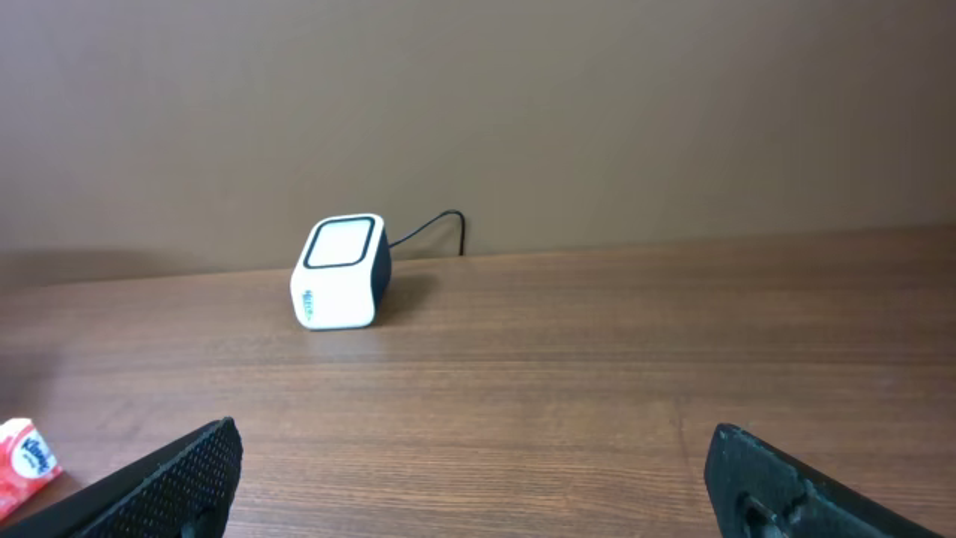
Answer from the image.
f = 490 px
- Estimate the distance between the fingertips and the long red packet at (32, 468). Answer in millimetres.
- 426 mm.
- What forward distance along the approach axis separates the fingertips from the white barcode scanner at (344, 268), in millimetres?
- Something like 386 mm.
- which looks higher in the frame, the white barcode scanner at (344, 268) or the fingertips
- The white barcode scanner at (344, 268) is higher in the frame.
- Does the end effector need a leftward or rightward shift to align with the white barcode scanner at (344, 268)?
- Left, that's it.
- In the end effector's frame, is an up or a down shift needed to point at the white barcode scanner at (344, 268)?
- It's down in the gripper's frame.
